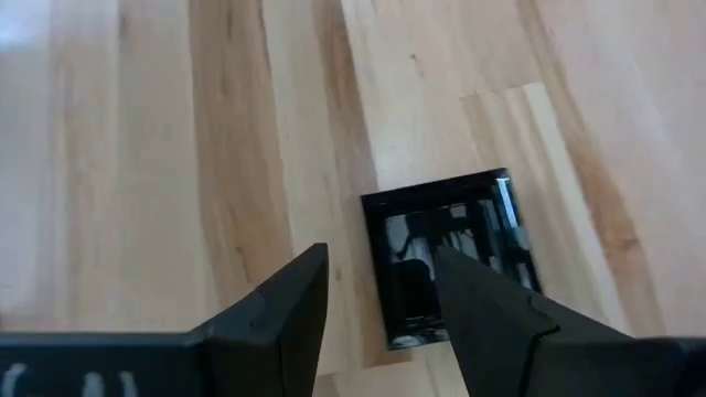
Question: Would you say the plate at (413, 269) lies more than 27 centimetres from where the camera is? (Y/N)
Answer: N.

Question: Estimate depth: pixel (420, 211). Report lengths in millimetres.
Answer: 152 millimetres.

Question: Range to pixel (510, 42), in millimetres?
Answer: 180 millimetres.

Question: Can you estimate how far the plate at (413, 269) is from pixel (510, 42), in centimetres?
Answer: 12.6 centimetres.

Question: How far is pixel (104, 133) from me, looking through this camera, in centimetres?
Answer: 19.1 centimetres.

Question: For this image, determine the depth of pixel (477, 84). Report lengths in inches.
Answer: 6.9 inches.

